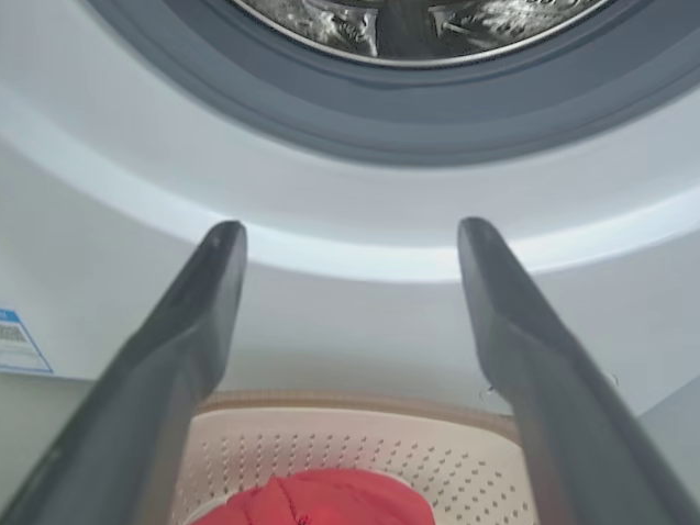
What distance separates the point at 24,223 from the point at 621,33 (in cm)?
35.1

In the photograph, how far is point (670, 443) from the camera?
1.843 ft

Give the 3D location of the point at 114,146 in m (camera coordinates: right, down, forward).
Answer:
(-0.129, -0.064, 0.296)

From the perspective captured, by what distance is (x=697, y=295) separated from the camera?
35.3cm

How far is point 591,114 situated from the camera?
0.263 metres

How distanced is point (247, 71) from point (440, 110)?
0.343ft

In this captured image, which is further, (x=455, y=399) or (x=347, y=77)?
(x=455, y=399)

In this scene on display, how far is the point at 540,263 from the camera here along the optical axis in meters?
0.337

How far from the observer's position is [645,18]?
259 millimetres

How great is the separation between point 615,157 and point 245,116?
0.200 m

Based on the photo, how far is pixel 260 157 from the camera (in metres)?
0.300

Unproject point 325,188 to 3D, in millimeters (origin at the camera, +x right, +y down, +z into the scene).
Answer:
(-14, -44, 317)

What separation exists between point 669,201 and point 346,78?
0.199m

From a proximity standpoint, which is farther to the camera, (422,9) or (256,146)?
(422,9)

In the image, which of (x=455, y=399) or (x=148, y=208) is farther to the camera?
(x=455, y=399)

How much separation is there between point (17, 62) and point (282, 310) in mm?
214

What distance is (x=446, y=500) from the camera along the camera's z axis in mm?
463

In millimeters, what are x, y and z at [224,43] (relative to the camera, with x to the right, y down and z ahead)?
(-63, -109, 264)

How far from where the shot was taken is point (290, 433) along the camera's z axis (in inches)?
16.01

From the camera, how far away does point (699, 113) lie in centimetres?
26.4

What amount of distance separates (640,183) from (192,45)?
0.252 metres
